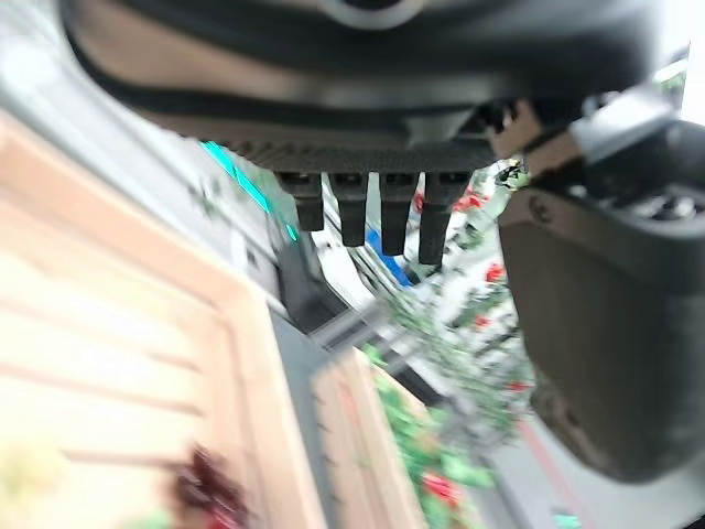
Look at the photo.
- distance camera to the spot at x=478, y=53: 66 mm
- the spot at x=348, y=69 depth estimate: 62 mm
- depth at the spot at x=657, y=349: 83 mm
